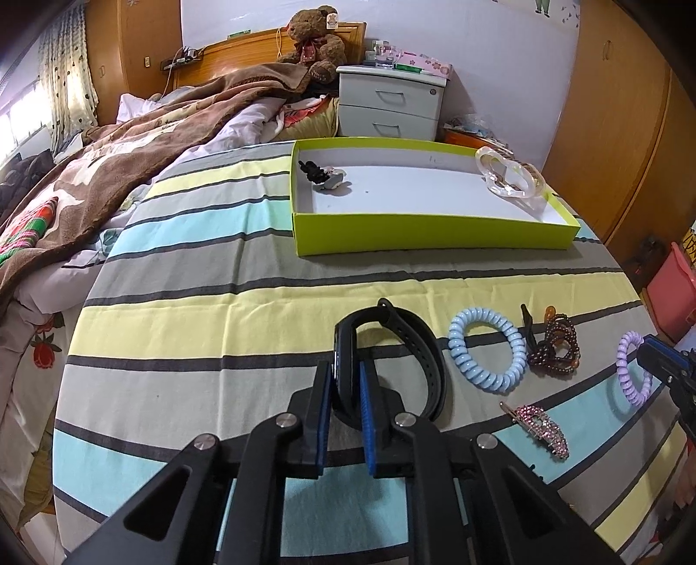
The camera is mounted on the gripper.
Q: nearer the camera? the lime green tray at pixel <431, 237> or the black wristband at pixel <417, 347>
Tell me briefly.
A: It looks like the black wristband is nearer.
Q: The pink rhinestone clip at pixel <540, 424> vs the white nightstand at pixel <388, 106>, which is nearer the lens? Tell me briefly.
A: the pink rhinestone clip
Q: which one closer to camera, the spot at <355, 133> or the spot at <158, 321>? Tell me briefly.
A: The spot at <158, 321> is closest.
